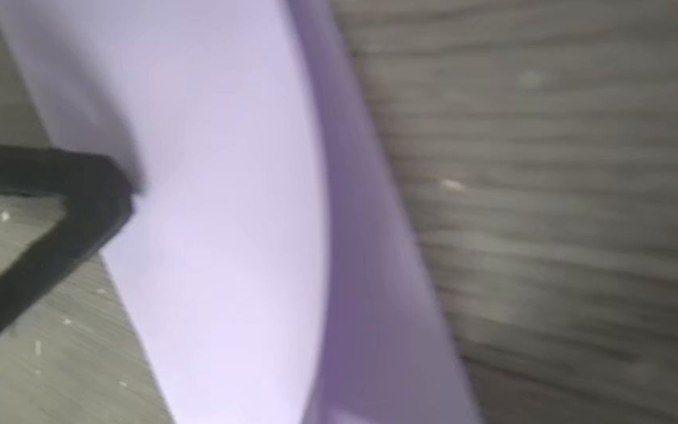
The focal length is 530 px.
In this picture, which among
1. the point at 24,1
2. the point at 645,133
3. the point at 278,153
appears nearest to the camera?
the point at 645,133

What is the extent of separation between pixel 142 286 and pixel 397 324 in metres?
0.081

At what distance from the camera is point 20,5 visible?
5.77 inches

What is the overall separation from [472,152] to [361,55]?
23 millimetres

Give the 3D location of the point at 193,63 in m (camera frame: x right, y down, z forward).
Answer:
(-0.031, -0.028, 0.113)

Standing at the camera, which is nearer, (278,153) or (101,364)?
(278,153)

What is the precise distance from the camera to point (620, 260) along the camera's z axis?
0.079 m

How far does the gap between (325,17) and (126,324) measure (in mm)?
111

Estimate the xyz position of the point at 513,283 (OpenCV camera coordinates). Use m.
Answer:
(0.026, 0.011, 0.088)

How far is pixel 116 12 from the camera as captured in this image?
0.123 meters

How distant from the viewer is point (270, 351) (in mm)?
122

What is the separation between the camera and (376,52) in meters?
0.092

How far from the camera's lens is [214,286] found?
127mm

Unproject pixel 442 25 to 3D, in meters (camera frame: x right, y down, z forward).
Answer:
(0.014, -0.024, 0.086)

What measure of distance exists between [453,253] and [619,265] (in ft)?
0.076

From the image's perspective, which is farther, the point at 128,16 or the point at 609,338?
the point at 128,16

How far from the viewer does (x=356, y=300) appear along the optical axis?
0.104 meters

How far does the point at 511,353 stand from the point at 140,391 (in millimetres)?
127

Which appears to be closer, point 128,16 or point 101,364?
point 128,16

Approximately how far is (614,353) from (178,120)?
0.305 feet

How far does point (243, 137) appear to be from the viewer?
0.110 meters

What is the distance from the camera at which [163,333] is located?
14.7 centimetres

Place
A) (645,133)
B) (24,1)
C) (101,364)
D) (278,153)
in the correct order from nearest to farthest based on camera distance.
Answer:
(645,133), (278,153), (24,1), (101,364)
